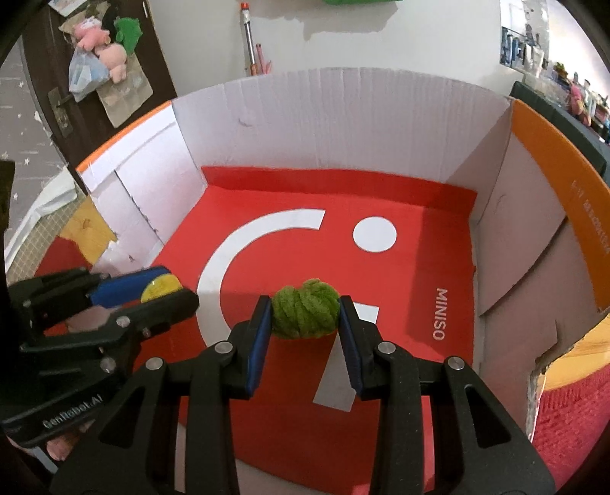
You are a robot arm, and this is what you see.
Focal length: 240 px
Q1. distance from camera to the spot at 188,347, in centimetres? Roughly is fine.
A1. 13

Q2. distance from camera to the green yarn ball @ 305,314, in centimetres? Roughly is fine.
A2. 11

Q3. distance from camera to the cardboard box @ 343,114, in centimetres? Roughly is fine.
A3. 14

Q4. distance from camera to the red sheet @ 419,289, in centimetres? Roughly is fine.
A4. 13

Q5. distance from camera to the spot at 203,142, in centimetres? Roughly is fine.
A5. 20

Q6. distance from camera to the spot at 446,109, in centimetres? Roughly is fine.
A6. 11

